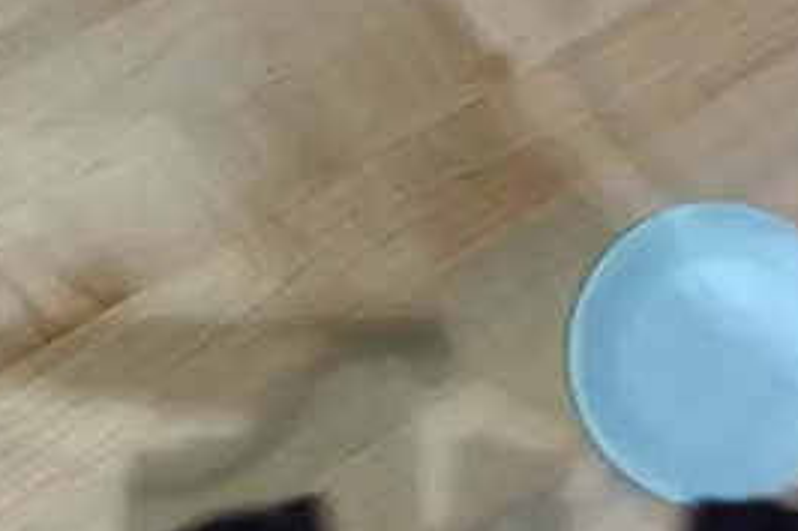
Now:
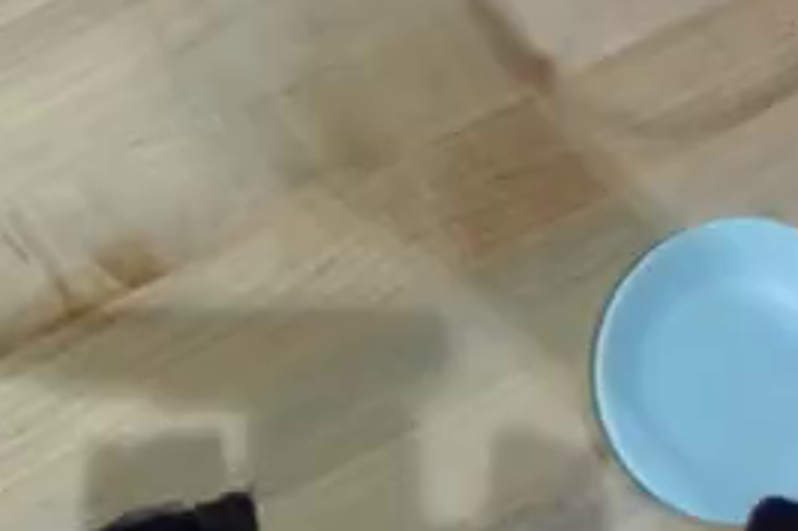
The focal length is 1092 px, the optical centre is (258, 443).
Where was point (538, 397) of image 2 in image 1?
[511, 394]
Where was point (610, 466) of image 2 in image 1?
[591, 456]
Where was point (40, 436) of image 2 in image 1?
[20, 462]
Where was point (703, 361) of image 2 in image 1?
[675, 347]
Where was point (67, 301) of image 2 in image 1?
[39, 325]
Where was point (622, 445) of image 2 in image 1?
[601, 435]
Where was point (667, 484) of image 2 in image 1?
[647, 472]
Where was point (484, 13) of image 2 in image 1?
[437, 14]
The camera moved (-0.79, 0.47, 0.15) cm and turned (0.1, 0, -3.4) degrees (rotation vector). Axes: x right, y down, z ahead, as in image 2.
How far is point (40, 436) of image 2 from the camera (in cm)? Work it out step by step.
Same point in image 1: (20, 462)
Lens distortion: small
Corrected for the turn = (20, 462) rotated by (-0.1, 0, 3.4) degrees = (19, 450)
Parallax in x = 19 - 40 = -21 px
Pixels from centre = 19 - 258 = -239 px
Depth = (focal length * move right - pixels from centre * move ahead) / parallax = (1092 * (-0.79) - (-239) * 0.15) / (-21) = (-862.68 - (-35.85)) / (-21) = -826.83 / (-21) = 39.4 cm
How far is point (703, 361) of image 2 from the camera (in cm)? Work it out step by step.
Same point in image 1: (675, 347)
Lens distortion: small
Corrected for the turn = (675, 347) rotated by (-0.1, 0, 3.4) degrees = (680, 374)
Parallax in x = 680 - 703 = -23 px
Pixels from centre = 680 - 258 = 422 px
Depth = (focal length * move right - pixels from centre * move ahead) / parallax = (1092 * (-0.79) - 422 * 0.15) / (-23) = (-862.68 - 63.3) / (-23) = -925.98 / (-23) = 40.3 cm
